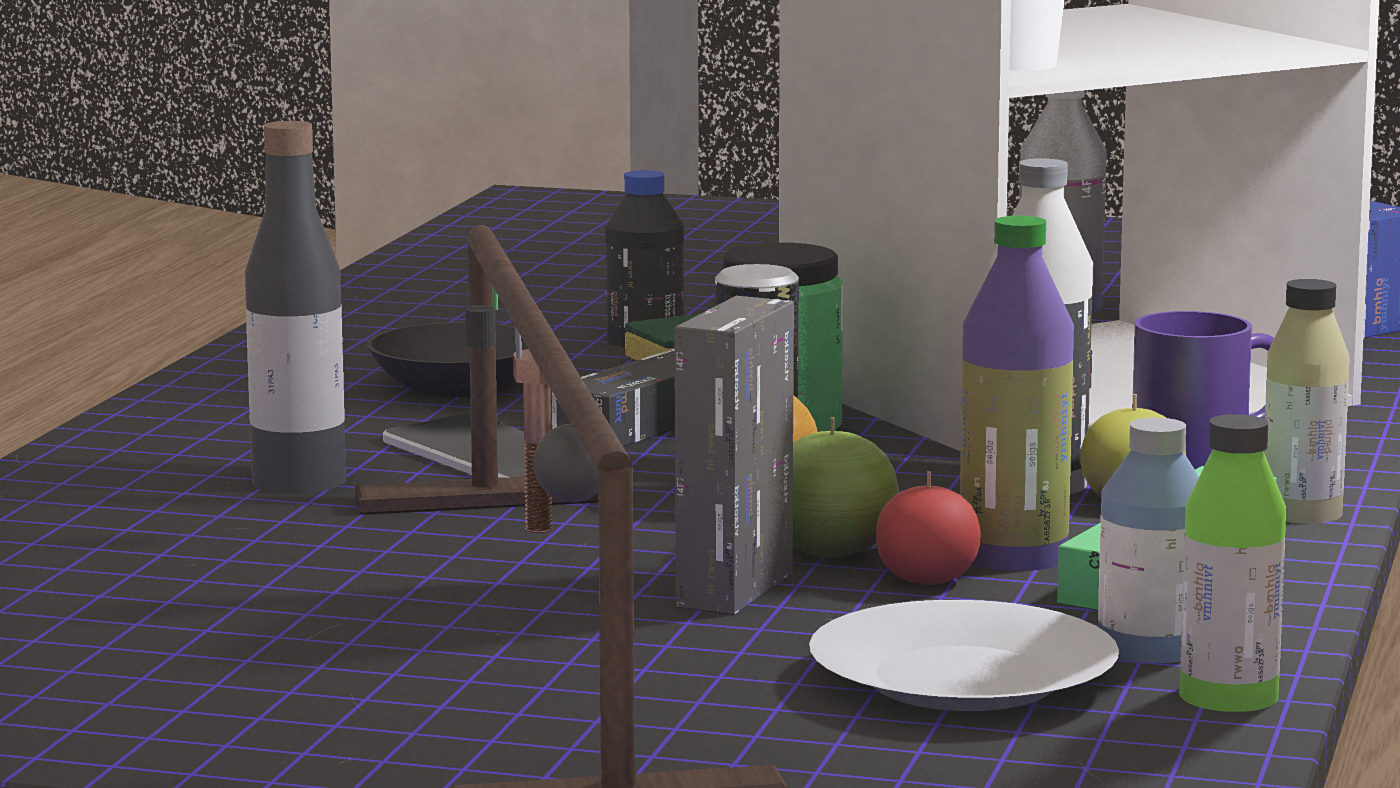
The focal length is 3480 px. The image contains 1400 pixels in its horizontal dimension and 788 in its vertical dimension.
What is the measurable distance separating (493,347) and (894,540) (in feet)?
1.016

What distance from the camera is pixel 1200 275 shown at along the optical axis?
2546 mm

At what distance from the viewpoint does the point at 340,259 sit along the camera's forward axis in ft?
13.797

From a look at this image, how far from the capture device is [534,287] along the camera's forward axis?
109.68 inches

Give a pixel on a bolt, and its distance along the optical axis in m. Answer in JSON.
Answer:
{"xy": [532, 436], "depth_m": 1.990}

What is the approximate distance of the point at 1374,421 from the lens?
2.373 metres

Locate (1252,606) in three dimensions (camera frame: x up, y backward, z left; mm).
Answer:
(-109, -1789, -284)

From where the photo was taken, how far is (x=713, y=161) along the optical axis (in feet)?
19.855

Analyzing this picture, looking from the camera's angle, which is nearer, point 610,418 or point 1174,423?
point 1174,423

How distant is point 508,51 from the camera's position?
4083mm

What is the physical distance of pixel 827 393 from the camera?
2.318 meters

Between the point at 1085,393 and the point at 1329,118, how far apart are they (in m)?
0.338

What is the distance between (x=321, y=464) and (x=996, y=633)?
512mm

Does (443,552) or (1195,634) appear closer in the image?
(1195,634)

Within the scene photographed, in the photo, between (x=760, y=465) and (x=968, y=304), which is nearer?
(x=760, y=465)

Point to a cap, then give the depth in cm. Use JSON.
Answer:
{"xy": [480, 326], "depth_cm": 207.4}

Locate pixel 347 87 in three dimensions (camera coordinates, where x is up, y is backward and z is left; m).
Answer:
(0.365, -4.150, 0.420)

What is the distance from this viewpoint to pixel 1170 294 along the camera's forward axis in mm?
2580

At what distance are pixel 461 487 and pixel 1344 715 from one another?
0.592m
